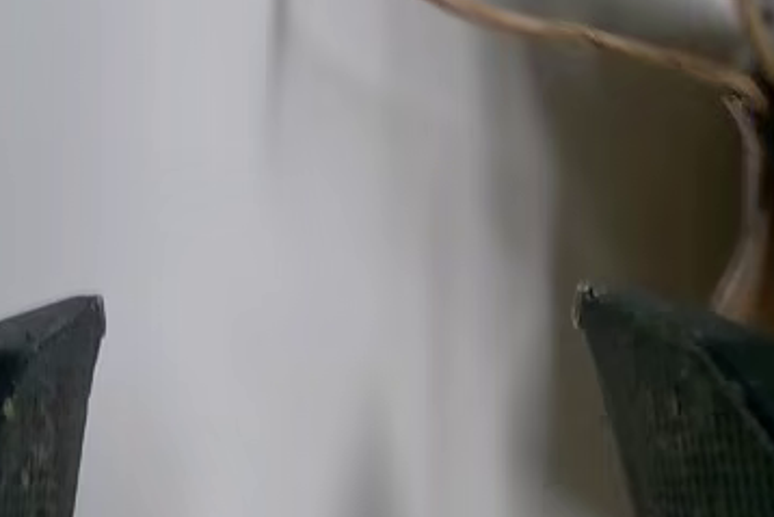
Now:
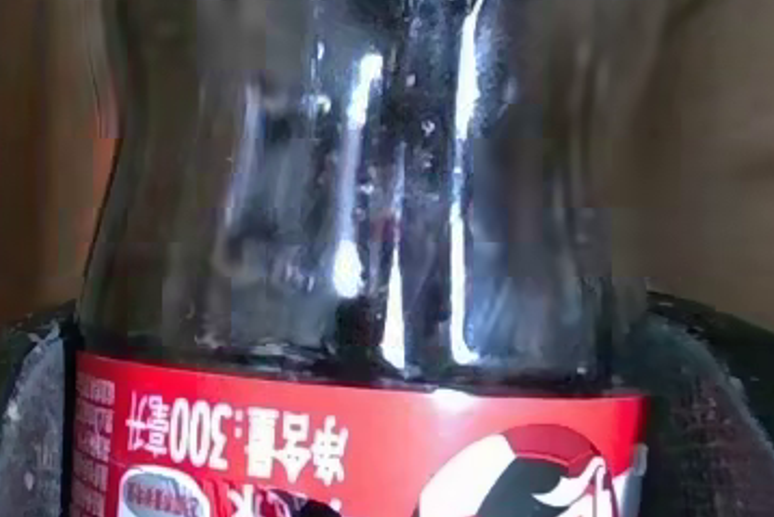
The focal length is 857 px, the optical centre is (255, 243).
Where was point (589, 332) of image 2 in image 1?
out of view
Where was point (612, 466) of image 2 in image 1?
out of view
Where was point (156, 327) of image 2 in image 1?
out of view
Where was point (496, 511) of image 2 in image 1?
out of view
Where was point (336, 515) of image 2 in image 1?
out of view
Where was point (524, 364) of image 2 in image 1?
out of view
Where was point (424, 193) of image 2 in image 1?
out of view
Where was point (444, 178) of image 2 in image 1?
out of view
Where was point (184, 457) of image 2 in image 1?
out of view
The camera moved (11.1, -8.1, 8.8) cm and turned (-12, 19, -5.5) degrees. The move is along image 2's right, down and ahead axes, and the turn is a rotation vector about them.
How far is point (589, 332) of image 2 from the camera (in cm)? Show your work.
In image 1: out of view, so can't triangulate
Depth by eye ≈ 7.8 cm
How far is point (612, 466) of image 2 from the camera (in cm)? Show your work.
In image 1: out of view, so can't triangulate
Depth by eye ≈ 7.2 cm
